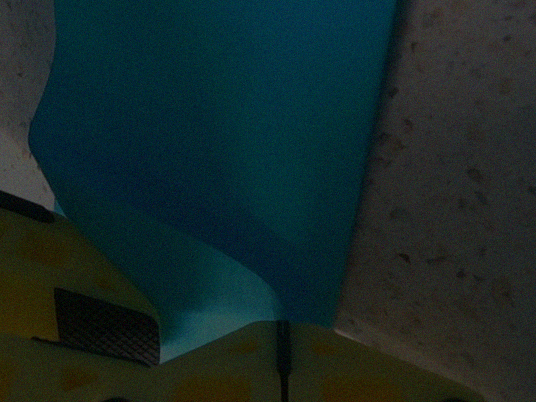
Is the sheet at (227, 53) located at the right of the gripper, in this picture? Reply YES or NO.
NO

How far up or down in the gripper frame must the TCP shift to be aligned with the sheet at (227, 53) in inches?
The sheet at (227, 53) is 2.0 inches up.

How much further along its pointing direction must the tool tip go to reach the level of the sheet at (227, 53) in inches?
I'd say 0.9 inches.

